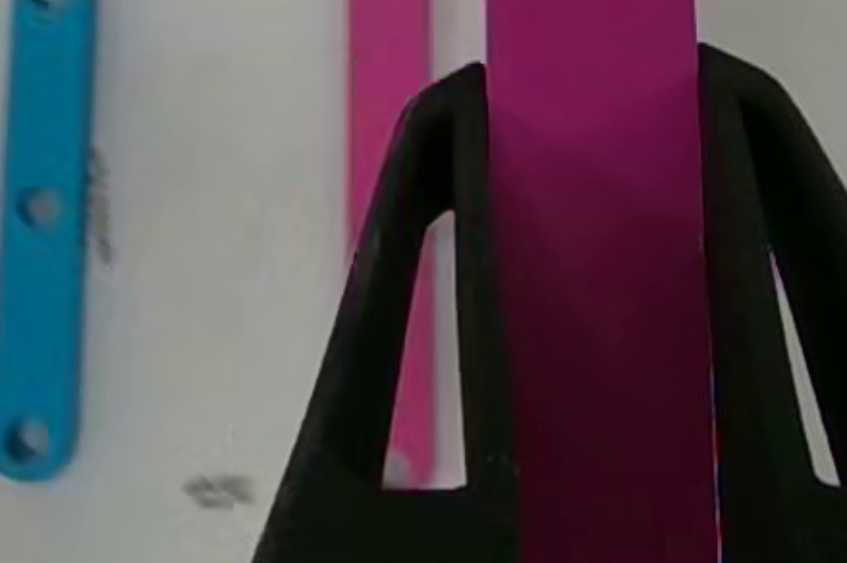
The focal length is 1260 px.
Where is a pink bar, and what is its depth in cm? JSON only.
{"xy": [589, 24], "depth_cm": 12.4}
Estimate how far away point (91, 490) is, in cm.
26.5
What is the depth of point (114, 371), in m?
0.271
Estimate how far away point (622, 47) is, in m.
0.123
